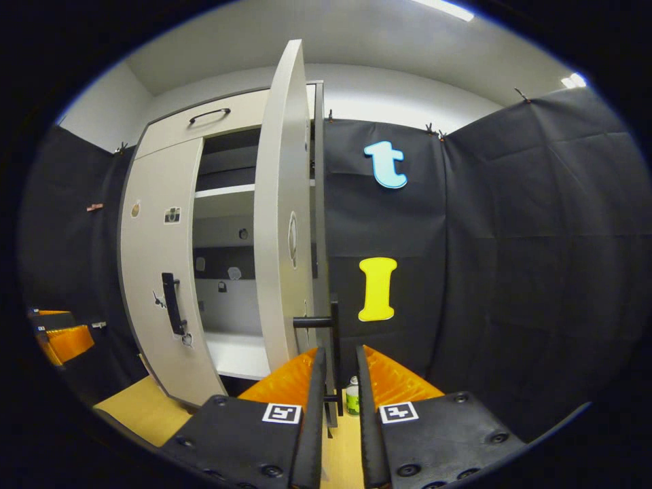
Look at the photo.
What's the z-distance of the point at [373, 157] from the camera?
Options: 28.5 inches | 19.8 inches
28.5 inches

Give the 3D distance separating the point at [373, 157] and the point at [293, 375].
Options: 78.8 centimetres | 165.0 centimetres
78.8 centimetres

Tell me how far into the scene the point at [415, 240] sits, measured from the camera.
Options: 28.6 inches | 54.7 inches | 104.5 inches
28.6 inches

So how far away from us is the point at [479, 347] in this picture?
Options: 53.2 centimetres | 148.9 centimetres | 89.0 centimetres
53.2 centimetres

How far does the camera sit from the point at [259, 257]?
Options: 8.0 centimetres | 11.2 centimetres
11.2 centimetres

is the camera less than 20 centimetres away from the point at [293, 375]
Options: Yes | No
Yes

